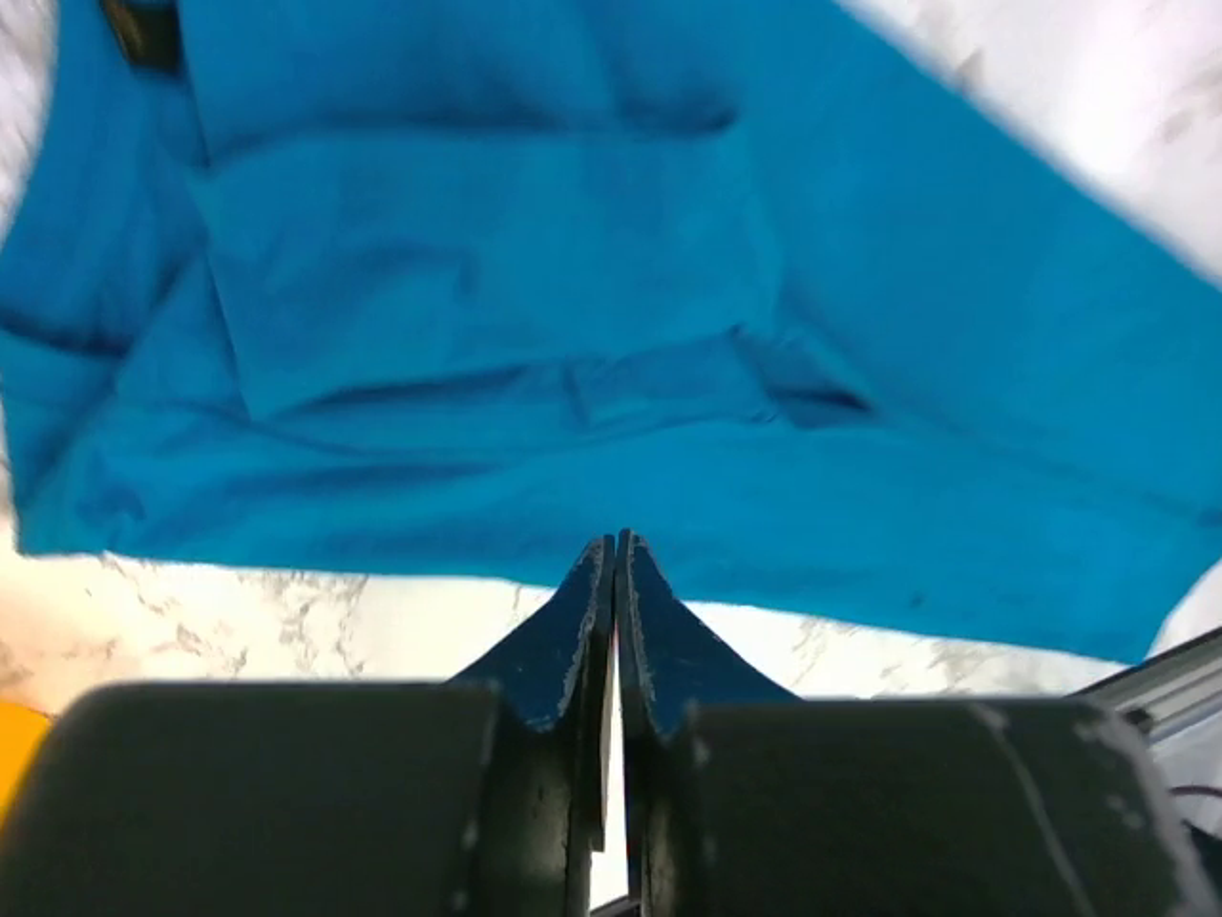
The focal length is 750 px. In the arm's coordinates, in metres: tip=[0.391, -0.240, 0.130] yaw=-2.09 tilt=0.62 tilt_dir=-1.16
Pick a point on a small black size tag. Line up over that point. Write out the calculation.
Small black size tag: at (146, 29)
Spot straight below the gripper: (487, 405)
Gap right in the image ≈ -0.073 m
Gap up in the image ≈ 0.101 m
Image right, in the arm's axes = (cos(yaw), sin(yaw)) = (cos(-2.09), sin(-2.09)) = (-0.496, -0.868)
Image up, in the arm's axes = (-sin(yaw), cos(yaw)) = (0.868, -0.496)
Move = gap right × image right + gap up × image up = -0.073 × (-0.496, -0.868) + 0.101 × (0.868, -0.496) = (0.124, 0.013) m
Goal = tip + move = (0.391, -0.240) + (0.124, 0.013) = (0.515, -0.227) m
Distance to move = √(0.124² + 0.013²) = 0.125 m
Lined up already (within 0.02 m)? 0.125 ≥ 0.02, so no
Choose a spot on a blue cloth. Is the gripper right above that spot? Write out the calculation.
Blue cloth: at (430, 285)
Spot straight below the gripper: (487, 405)
Gap right in the image ≈ -0.016 m
Gap up in the image ≈ 0.040 m
Image right, in the arm's axes = (cos(yaw), sin(yaw)) = (cos(-2.09), sin(-2.09)) = (-0.496, -0.868)
Image up, in the arm's axes = (-sin(yaw), cos(yaw)) = (0.868, -0.496)
Move = gap right × image right + gap up × image up = -0.016 × (-0.496, -0.868) + 0.040 × (0.868, -0.496) = (0.043, -0.006) m
Goal = tip + move = (0.391, -0.240) + (0.043, -0.006) = (0.434, -0.246) m
Distance to move = √(0.043² + (-0.006)²) = 0.043 m
Lined up (within 0.02 m)? 0.043 ≥ 0.02, so no
